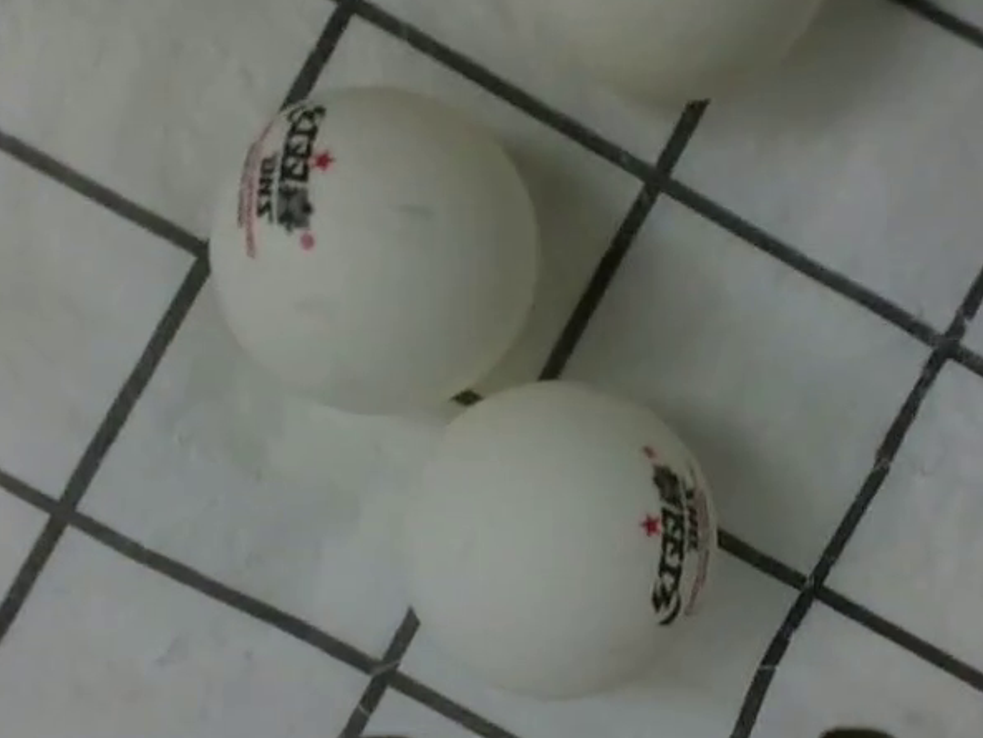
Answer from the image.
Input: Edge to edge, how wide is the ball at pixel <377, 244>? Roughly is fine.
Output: 4 centimeters
